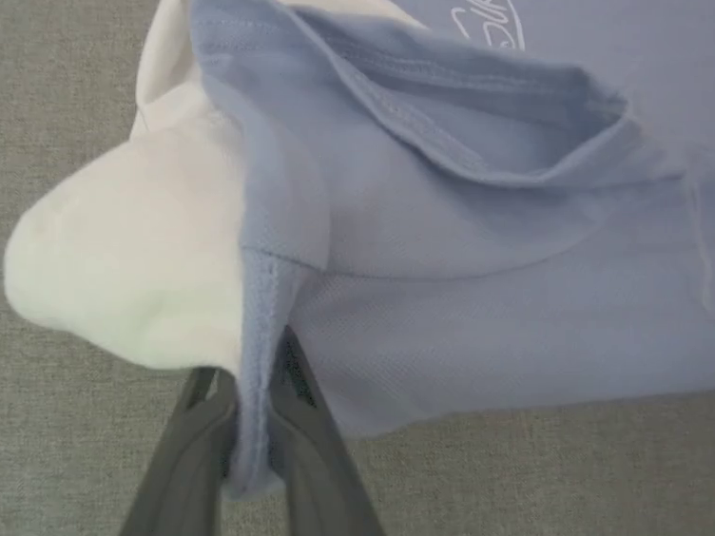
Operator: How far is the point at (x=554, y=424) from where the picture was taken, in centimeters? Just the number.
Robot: 18.8
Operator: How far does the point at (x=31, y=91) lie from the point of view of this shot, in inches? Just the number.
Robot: 6.5
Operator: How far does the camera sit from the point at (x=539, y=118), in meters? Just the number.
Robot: 0.208
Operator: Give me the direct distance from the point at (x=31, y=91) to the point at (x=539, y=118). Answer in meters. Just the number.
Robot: 0.205
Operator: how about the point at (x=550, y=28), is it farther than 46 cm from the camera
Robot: Nope
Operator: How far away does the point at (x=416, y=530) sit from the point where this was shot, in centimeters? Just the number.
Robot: 16.5
